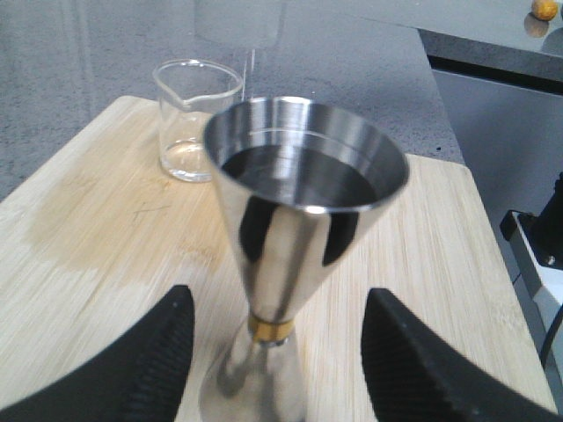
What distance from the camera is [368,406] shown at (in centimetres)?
17.4

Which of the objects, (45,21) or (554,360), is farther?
(45,21)

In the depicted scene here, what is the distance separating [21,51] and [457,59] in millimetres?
650

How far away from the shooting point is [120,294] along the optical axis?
0.653 ft

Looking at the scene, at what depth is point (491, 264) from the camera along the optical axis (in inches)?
9.81

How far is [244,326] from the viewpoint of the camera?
0.460ft

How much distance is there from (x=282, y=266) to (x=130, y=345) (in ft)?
0.115

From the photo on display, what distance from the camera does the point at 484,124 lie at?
0.819 m

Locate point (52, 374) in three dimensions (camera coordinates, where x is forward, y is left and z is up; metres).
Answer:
(0.166, 0.087, -0.069)

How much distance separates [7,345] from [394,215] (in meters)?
0.211

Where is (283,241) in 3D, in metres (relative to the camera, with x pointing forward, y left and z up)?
(0.091, 0.000, -0.010)

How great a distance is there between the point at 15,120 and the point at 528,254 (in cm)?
48.7

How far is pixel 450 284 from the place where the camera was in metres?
0.233

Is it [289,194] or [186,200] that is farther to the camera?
[186,200]

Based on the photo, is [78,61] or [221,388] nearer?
[221,388]

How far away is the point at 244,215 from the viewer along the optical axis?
0.299ft

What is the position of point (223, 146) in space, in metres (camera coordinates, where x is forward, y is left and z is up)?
(0.106, 0.014, 0.011)

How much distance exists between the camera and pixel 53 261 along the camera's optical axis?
20.7 cm

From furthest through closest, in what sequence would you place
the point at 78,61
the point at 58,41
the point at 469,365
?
the point at 58,41, the point at 78,61, the point at 469,365

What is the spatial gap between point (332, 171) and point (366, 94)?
1.255 feet

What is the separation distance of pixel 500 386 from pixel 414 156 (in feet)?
0.913

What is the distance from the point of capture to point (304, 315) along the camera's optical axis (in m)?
0.205

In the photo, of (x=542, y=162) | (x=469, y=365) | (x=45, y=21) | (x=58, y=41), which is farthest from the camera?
(x=542, y=162)
